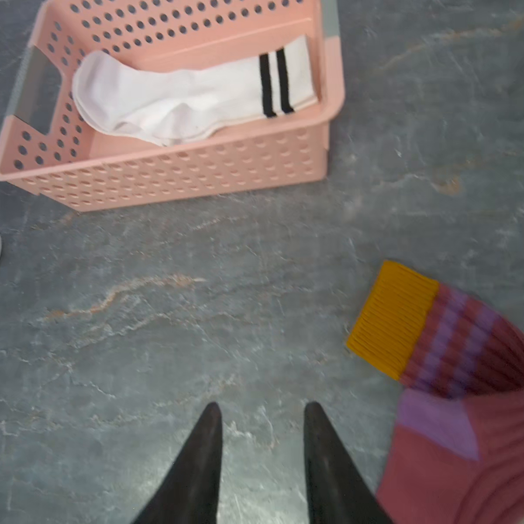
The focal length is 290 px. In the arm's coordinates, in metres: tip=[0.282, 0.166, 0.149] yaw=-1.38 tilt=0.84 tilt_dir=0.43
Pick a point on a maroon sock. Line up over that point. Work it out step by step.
Maroon sock: pixel (474, 408)
Going straight down, the gripper lands at: (305, 391)
Error right in the image ≈ 0.097 m
Error up in the image ≈ -0.003 m
Image right, in the arm's axes = (cos(yaw), sin(yaw)) = (cos(-1.38), sin(-1.38)) = (0.190, -0.982)
Image up, in the arm's axes = (-sin(yaw), cos(yaw)) = (0.982, 0.190)
Move = error right · image right + error up · image up = 0.097 · (0.190, -0.982) + (-0.003) · (0.982, 0.190) = (0.015, -0.096) m
Goal = tip + move = (0.282, 0.166) + (0.015, -0.096) = (0.297, 0.070) m
Length of the move = √(0.015² + (-0.096)²) = 0.097 m
Lined up before the move (within 0.02 m)? 0.097 ≥ 0.02, so no
